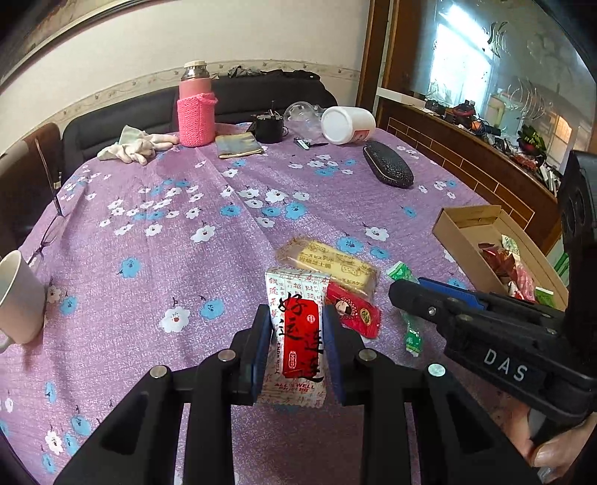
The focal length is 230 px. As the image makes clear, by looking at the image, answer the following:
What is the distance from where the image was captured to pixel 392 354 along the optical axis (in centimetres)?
15.3

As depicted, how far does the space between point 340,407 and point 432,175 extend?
0.456 m

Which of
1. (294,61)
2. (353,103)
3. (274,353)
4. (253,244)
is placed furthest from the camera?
(353,103)

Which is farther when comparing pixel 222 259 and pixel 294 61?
pixel 294 61

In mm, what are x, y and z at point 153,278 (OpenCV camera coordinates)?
(-133, 26, 182)

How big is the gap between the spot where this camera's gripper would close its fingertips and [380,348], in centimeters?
7.9

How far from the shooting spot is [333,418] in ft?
0.390

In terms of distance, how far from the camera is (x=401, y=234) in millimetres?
256

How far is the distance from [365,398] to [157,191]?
1.138 feet

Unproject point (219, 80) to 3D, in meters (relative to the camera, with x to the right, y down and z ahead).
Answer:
(-0.482, -1.064, 1.082)

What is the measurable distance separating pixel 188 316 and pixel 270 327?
0.298 feet

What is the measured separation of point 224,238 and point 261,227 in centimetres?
4.1

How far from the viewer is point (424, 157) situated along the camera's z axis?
473mm

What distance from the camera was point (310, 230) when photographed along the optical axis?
9.47 inches

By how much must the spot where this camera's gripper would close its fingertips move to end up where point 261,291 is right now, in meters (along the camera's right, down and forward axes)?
(-0.029, -0.002, 0.056)

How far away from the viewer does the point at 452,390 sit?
0.171 feet

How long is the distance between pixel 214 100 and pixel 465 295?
1.680 feet

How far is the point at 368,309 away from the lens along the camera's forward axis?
0.172 meters

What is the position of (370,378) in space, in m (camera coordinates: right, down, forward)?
(0.025, 0.044, 0.068)

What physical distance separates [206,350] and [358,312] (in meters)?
0.116

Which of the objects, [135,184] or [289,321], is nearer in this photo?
[289,321]

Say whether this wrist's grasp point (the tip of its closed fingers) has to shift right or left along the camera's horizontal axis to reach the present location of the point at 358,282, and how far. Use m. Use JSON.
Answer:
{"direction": "right", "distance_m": 0.052}

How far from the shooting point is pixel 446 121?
793 mm

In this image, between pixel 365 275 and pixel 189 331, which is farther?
pixel 365 275

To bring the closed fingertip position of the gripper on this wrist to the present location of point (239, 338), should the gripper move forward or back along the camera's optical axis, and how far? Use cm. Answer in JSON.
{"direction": "back", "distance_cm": 3.8}

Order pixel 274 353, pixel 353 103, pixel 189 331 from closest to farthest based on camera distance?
pixel 274 353 < pixel 189 331 < pixel 353 103

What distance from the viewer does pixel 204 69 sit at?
326 millimetres
